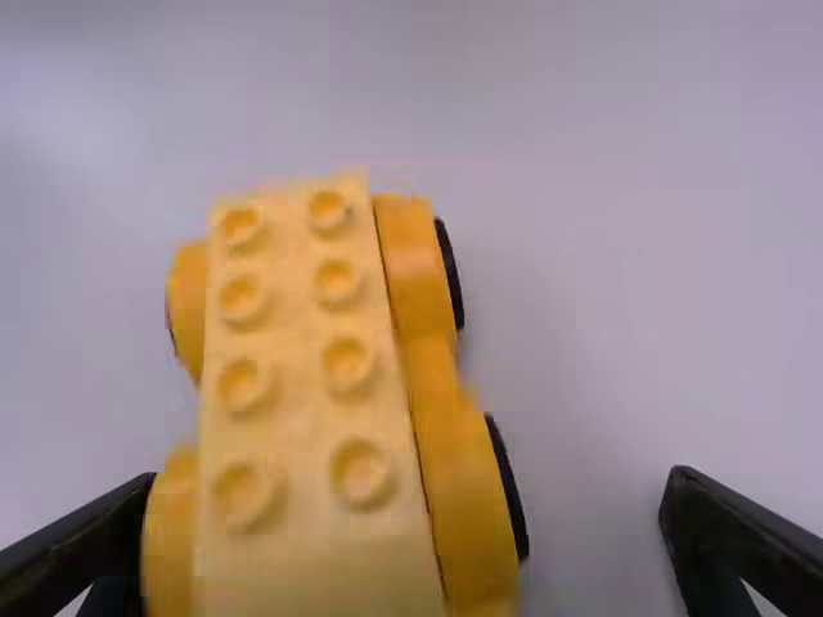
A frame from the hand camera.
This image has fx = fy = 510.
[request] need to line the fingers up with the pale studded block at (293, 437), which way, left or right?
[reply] Left.
